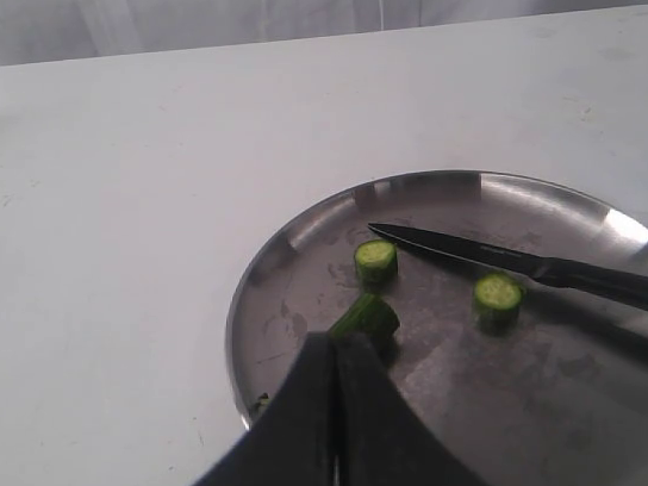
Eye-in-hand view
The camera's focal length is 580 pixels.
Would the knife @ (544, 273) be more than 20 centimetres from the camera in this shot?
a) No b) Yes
b
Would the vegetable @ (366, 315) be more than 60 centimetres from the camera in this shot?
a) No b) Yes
a
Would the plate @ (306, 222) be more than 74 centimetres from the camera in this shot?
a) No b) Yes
a
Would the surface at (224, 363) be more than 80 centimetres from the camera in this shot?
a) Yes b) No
b
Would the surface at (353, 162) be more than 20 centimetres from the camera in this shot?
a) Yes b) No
a
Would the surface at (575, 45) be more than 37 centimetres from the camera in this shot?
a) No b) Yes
b
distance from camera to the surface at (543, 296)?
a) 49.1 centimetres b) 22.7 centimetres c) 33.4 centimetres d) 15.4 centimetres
c
